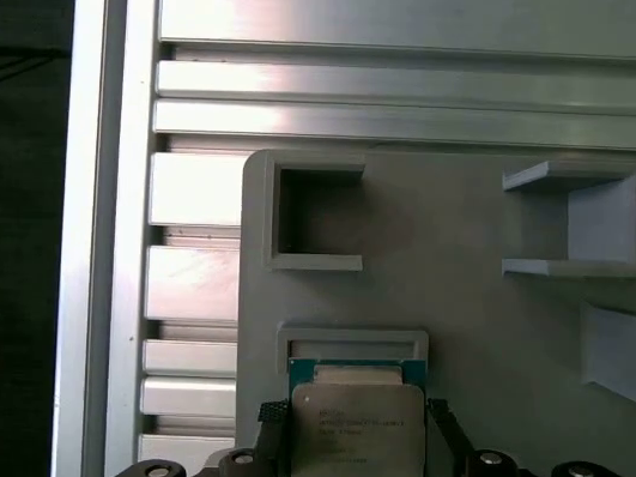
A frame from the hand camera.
[request] the camera and the cpu at (356, 442) more than 19 centimetres apart? (Y/N)
[reply] N.
[request] Which is farther out, the point at (106, 234) or the point at (7, 370)?
[reply] That's the point at (7, 370).
[request] Checking: how far is the shallow framed pocket at (353, 337) from my camera right now?
[reply] About 18.4 centimetres from the camera.
